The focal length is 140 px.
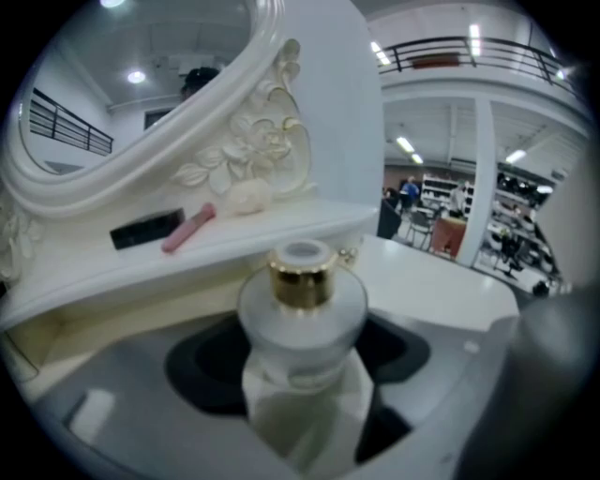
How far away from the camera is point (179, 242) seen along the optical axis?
0.08 meters

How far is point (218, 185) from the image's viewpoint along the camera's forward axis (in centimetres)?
16.4

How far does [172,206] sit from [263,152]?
0.14 m

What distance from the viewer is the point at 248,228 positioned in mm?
120

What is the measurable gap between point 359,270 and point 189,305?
24.0 centimetres

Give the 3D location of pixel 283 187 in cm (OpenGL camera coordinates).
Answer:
(-2.8, 8.5, -22.0)

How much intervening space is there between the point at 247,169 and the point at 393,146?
518.1cm

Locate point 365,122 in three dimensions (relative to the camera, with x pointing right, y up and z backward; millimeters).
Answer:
(237, 436, -406)

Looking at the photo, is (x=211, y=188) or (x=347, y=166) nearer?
(x=211, y=188)

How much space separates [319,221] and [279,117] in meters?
0.18

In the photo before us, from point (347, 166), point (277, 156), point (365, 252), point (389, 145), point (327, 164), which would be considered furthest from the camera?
point (389, 145)

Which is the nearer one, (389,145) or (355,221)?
(355,221)

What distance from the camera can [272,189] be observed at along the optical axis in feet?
0.68

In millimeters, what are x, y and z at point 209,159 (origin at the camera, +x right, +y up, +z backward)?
(-117, 103, -148)

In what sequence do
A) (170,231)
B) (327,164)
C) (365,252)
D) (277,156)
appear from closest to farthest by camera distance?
(170,231)
(277,156)
(365,252)
(327,164)

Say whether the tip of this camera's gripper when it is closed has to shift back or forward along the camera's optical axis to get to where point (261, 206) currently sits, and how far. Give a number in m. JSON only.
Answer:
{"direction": "forward", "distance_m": 0.064}

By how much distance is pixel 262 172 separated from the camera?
190mm

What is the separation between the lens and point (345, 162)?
1.239 ft

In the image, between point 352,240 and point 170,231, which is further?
point 352,240

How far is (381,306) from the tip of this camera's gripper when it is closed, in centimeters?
9.3

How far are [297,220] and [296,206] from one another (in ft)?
0.23

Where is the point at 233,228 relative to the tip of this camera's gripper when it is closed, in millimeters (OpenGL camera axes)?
(-67, 64, -8)

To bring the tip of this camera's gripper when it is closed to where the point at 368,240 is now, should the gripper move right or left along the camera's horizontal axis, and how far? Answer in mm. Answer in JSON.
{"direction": "right", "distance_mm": 154}

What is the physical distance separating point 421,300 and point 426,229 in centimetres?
325.4

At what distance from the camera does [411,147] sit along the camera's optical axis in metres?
3.05

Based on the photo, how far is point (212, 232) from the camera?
0.10 m

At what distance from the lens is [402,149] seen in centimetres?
343.6
